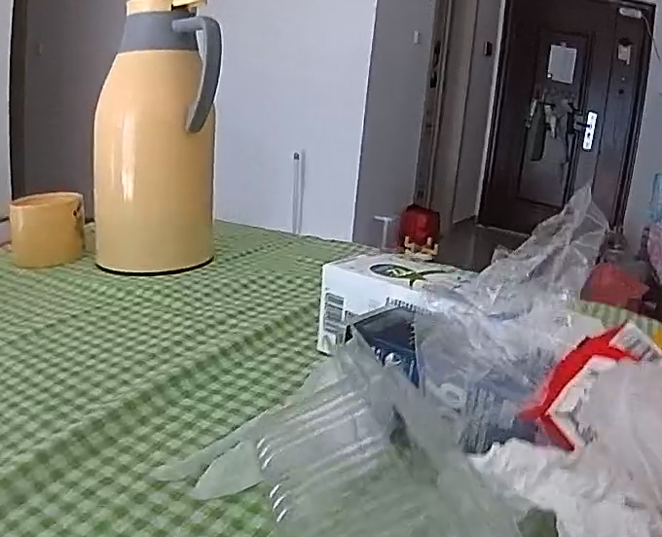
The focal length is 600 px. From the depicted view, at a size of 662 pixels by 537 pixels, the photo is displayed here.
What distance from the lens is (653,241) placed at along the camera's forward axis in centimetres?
252.6

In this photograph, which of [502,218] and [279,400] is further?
[502,218]

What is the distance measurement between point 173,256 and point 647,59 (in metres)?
4.671

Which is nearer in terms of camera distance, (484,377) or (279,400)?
(484,377)

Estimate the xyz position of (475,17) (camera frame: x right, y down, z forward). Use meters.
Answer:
(1.014, -1.893, 4.069)

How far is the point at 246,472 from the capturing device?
0.306 m

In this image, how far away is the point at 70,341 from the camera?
459mm

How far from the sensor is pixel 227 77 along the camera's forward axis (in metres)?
3.209

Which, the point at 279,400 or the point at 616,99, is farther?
the point at 616,99

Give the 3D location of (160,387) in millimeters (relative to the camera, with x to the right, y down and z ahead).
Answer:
(-115, 76, 384)

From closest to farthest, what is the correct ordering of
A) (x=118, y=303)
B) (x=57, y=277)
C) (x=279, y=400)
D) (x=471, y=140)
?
(x=279, y=400) → (x=118, y=303) → (x=57, y=277) → (x=471, y=140)

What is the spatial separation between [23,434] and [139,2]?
1.538ft

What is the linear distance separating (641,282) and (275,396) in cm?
245.8

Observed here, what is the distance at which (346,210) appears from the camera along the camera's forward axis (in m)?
3.062

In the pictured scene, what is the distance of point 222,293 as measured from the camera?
58.6 centimetres

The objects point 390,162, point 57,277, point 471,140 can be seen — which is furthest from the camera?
point 471,140

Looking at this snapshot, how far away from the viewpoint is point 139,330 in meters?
0.491

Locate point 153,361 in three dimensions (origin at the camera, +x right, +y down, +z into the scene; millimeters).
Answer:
(-134, 66, 436)

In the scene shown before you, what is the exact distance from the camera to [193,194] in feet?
2.133

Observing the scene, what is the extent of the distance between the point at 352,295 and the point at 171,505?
206 millimetres

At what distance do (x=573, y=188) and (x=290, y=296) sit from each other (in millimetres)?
4545

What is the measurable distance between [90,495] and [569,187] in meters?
4.866

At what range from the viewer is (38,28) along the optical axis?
3.815 metres
